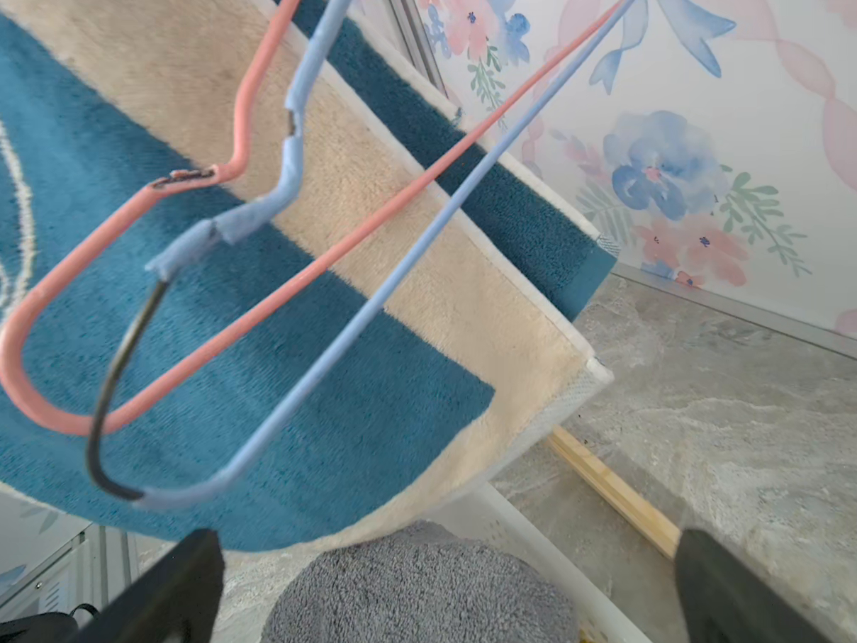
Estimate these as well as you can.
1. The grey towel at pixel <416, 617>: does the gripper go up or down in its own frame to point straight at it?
Go down.
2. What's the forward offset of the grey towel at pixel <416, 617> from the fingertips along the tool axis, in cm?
It's 10.5 cm.
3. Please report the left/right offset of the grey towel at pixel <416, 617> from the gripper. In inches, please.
Close to 0.9 in to the left.
